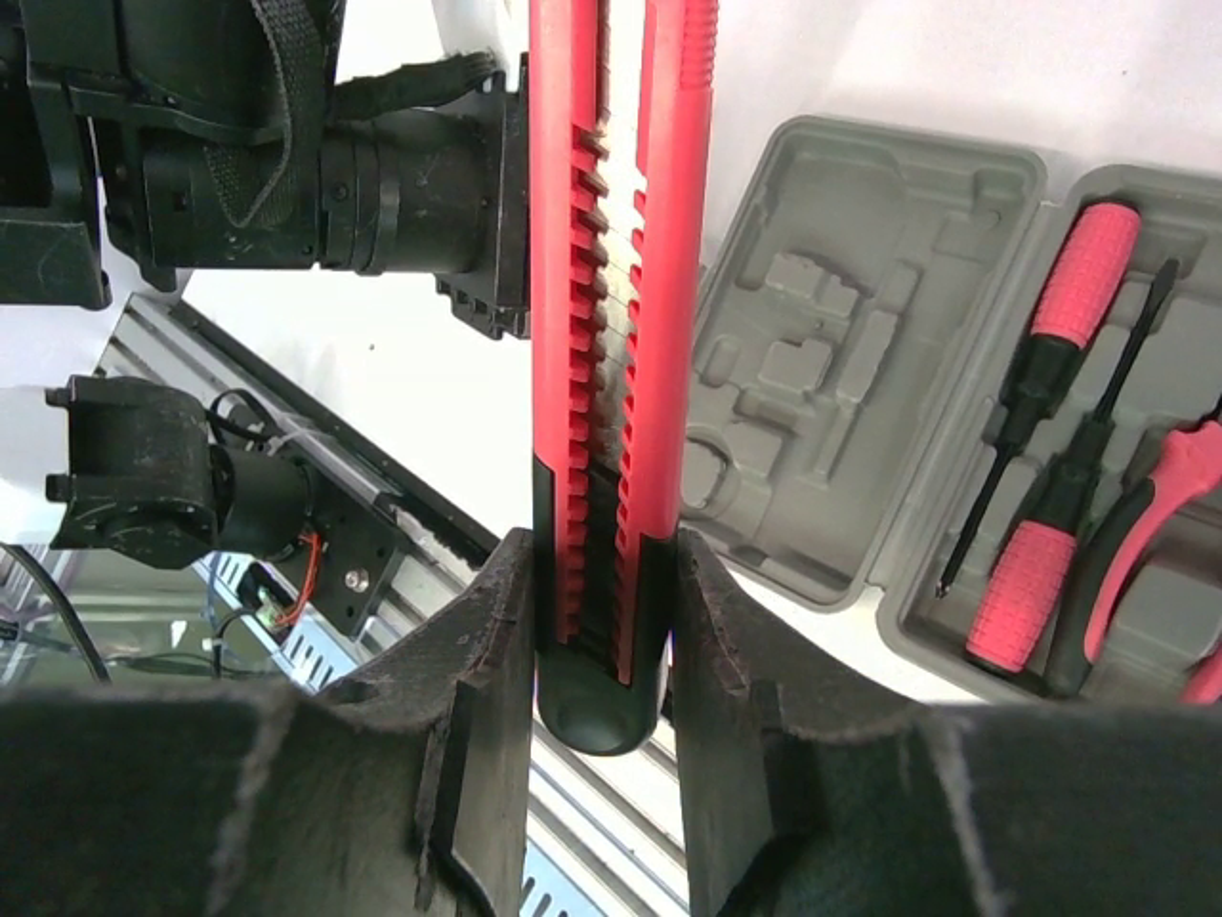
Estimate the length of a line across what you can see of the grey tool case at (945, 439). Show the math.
Real size ≈ 20.7 cm
Opposite edges: (912, 657), (991, 145)
Size in pixels = √((991 − 912)² + (657 − 145)²) = 518 px
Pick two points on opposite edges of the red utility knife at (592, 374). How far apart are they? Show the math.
Real size ≈ 2.3 cm
Opposite edges: (533, 372), (687, 378)
Size in pixels = √((687 − 533)² + (378 − 372)²) = 154 px
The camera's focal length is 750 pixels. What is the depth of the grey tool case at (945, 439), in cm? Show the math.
Distance = focal length × real size / size in pixels = 750 × 20.7 / 518 = 30.0 cm
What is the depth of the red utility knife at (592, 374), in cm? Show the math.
Distance = focal length × real size / size in pixels = 750 × 2.3 / 154 = 11.2 cm
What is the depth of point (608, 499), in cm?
12.5
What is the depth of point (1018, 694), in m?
0.258
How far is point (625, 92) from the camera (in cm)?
9.7
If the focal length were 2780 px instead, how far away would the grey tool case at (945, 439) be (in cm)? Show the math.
Distance = focal length × real size / size in pixels = 2780 × 20.7 / 518 = 111.1 cm
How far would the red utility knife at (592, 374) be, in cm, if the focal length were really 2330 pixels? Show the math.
Distance = focal length × real size / size in pixels = 2330 × 2.3 / 154 = 34.8 cm
